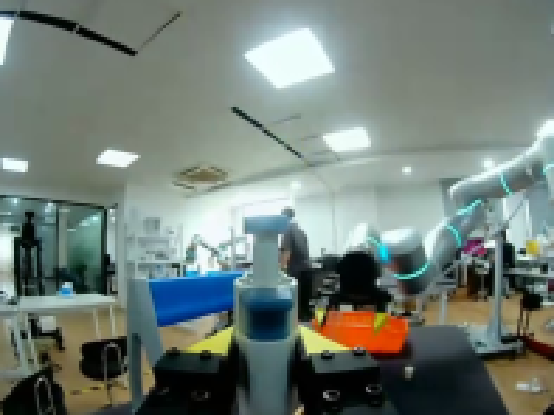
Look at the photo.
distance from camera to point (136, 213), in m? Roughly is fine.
4.4

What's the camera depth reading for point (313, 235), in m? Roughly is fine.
5.7

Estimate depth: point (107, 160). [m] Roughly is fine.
3.2

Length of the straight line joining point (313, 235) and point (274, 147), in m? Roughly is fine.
2.8

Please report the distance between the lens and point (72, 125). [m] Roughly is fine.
2.1

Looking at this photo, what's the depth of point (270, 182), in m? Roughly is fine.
5.0

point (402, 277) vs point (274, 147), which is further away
point (274, 147)

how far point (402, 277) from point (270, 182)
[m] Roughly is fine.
4.5

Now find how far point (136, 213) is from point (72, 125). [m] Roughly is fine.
2.7

